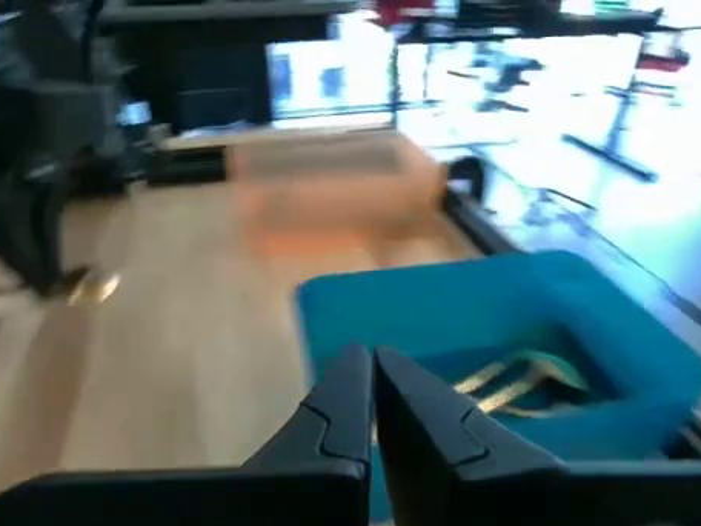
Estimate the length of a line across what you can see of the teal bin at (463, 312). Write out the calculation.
Actual size ≈ 19.1 cm
Opposite edges: (325, 277), (700, 399)
Size in the image = √((700 - 325)² + (399 - 277)²) = 394 px
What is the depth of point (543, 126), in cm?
338.0
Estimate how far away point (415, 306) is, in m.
0.312
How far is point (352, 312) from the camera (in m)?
0.302
